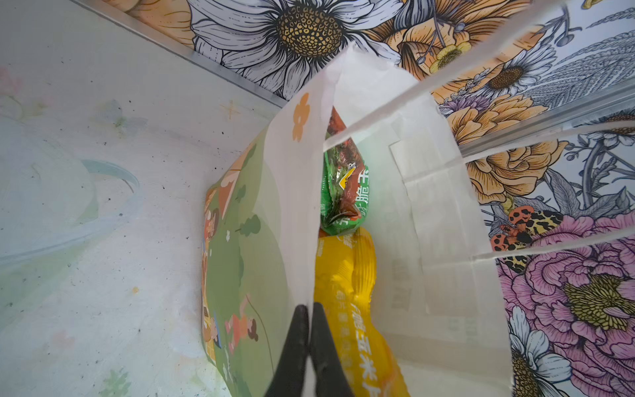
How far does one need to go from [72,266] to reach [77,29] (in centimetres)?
26.2

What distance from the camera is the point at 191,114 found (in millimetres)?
329

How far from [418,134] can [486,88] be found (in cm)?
39.9

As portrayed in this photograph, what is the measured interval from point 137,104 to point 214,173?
12.3 centimetres

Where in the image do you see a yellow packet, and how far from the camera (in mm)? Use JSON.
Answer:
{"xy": [346, 275], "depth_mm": 144}

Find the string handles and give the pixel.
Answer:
(481, 59)

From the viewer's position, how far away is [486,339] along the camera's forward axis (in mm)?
170

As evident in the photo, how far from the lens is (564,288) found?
47.6cm

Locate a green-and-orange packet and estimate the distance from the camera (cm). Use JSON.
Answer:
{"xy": [343, 182], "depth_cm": 20.5}

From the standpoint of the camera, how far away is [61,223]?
0.22 m

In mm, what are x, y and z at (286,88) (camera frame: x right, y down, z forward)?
(-47, -196, 456)

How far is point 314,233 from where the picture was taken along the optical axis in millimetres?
94

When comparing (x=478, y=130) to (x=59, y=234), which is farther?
(x=478, y=130)

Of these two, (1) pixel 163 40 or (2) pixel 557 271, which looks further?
(2) pixel 557 271

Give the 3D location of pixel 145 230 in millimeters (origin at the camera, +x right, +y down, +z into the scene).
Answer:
(-191, 43, 259)

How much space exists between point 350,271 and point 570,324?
0.64 m

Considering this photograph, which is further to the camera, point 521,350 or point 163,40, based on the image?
point 521,350

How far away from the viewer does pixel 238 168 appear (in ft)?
0.62

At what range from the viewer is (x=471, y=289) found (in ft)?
0.59

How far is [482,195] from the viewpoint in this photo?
0.62 meters
